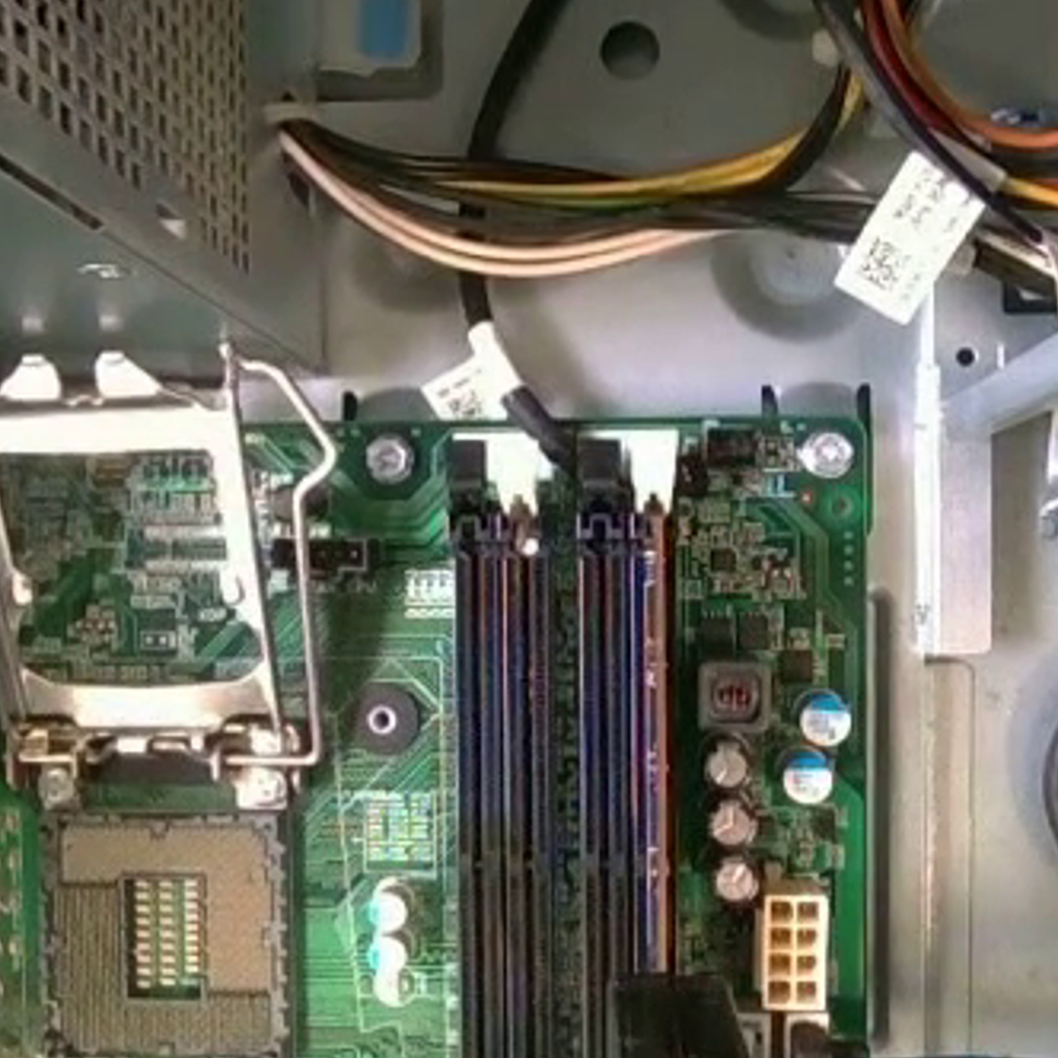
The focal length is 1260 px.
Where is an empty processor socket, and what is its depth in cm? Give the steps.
Location: (164, 941)
Endpoints: (168, 823), (168, 1053)
Apparent size = 1053 − 823 = 230 px
Actual size ≈ 4.0 cm
Distance from the camera = focal length × actual size ÷ apparent size = 1260 × 4.0 ÷ 230 = 21.9 cm
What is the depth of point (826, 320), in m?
0.217
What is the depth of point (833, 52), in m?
0.185
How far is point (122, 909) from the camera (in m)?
0.212
